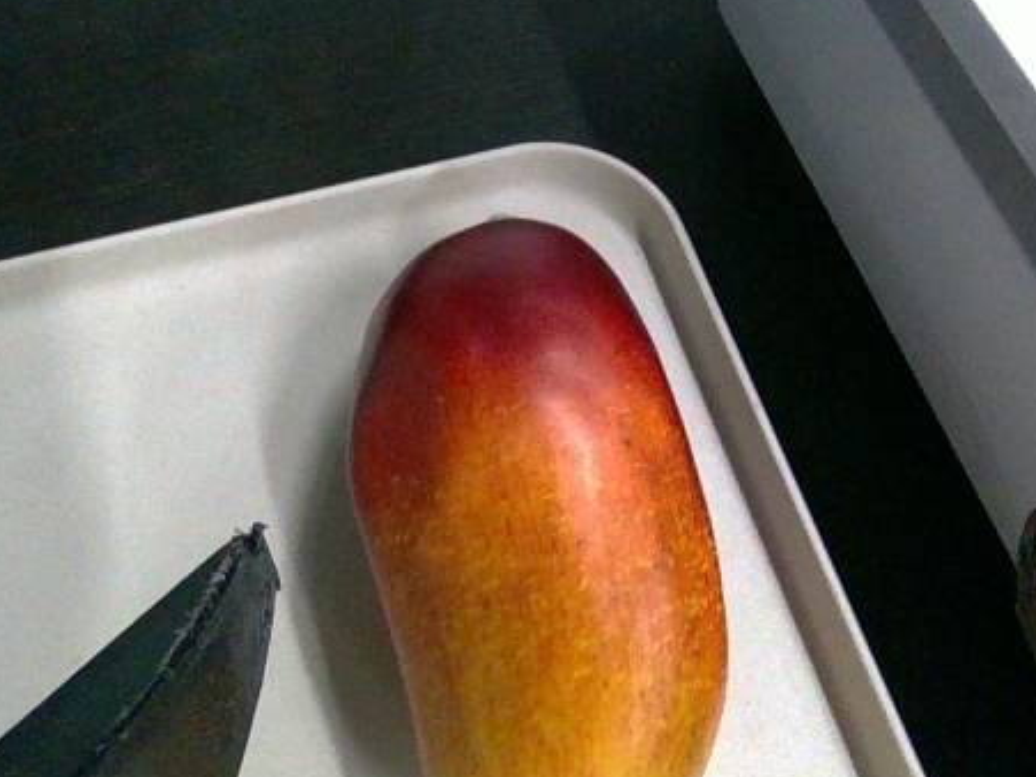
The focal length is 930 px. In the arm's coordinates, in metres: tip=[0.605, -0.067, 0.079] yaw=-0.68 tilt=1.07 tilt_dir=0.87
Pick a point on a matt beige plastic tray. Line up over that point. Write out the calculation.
Matt beige plastic tray: at (12, 454)
Where the gripper would land: (613, 629)
Offset right in the picture ≈ -0.126 m
Offset up in the picture ≈ 0.050 m
Picture right, in the arm's axes = (cos(yaw), sin(yaw)) = (cos(-0.68), sin(-0.68)) = (0.778, -0.629)
Picture up, in the arm's axes = (-sin(yaw), cos(yaw)) = (0.629, 0.778)
Move = offset right · picture right + offset up · picture up = -0.126 · (0.778, -0.629) + 0.050 · (0.629, 0.778) = (-0.067, 0.118) m
Goal = tip + move = (0.605, -0.067) + (-0.067, 0.118) = (0.538, 0.051) m
Distance to move = √((-0.067)² + 0.118²) = 0.136 m
Lined up already (within 0.02 m)? 0.136 ≥ 0.02, so no
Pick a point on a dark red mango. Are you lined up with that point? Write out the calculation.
Dark red mango: at (538, 545)
Where the gripper would land: (613, 629)
Offset right in the picture ≈ -0.011 m
Offset up in the picture ≈ 0.012 m
Picture right, in the arm's axes = (cos(yaw), sin(yaw)) = (cos(-0.68), sin(-0.68)) = (0.778, -0.629)
Picture up, in the arm's axes = (-sin(yaw), cos(yaw)) = (0.629, 0.778)
Move = offset right · picture right + offset up · picture up = -0.011 · (0.778, -0.629) + 0.012 · (0.629, 0.778) = (-0.001, 0.016) m
Goal = tip + move = (0.605, -0.067) + (-0.001, 0.016) = (0.604, -0.051) m
Distance to move = √((-0.001)² + 0.016²) = 0.016 m
Lined up (within 0.02 m)? 0.016 < 0.02, so yes
